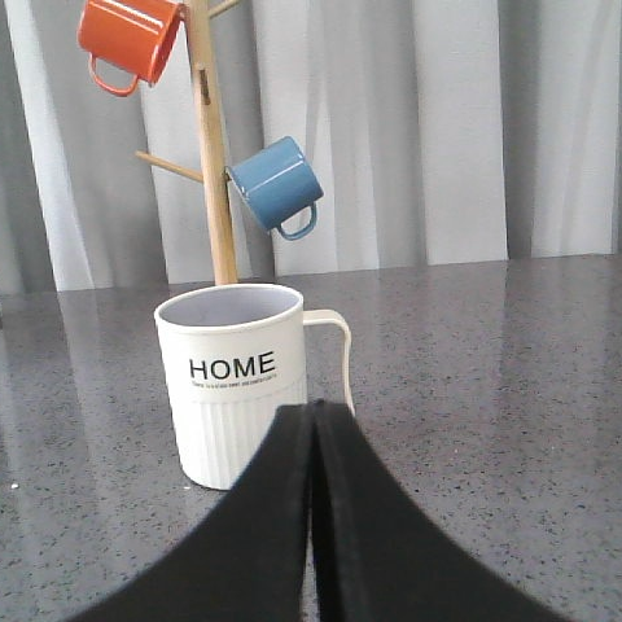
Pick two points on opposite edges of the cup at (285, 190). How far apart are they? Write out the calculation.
True span ≈ 6.7 cm
Opposite edges: (252, 210), (313, 174)
Apparent span = √((313 - 252)² + (210 - 174)²) = 71 px
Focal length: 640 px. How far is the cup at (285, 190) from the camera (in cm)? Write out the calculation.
Distance from the camera = focal length × true span / apparent span = 640 × 6.7 / 71 = 60.4 cm
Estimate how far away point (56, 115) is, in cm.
72.2
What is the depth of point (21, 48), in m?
0.70
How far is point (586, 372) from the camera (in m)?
0.47
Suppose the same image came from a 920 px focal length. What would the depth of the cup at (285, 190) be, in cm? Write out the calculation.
Distance from the camera = focal length × true span / apparent span = 920 × 6.7 / 71 = 86.8 cm
